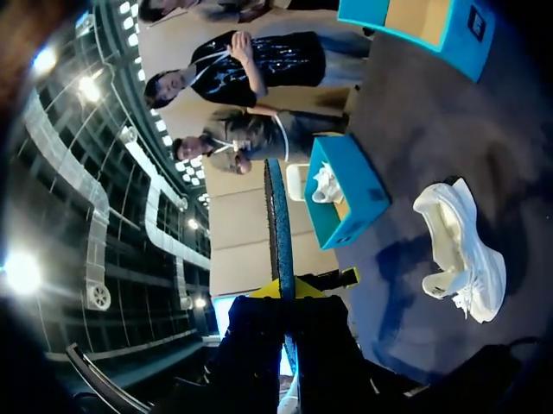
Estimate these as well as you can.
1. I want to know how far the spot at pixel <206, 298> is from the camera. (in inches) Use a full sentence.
The spot at pixel <206, 298> is at a depth of 215.3 in.
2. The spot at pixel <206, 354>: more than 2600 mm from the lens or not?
Yes.
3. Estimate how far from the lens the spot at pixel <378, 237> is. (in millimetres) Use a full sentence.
The spot at pixel <378, 237> is at a depth of 559 mm.
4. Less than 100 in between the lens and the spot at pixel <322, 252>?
Yes.
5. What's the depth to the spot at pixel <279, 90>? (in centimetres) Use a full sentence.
From the viewpoint of this photo, the spot at pixel <279, 90> is 133.9 cm away.
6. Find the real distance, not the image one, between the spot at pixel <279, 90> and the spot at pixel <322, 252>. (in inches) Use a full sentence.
Measured in 3D, the distance from the spot at pixel <279, 90> to the spot at pixel <322, 252> is 72.5 in.
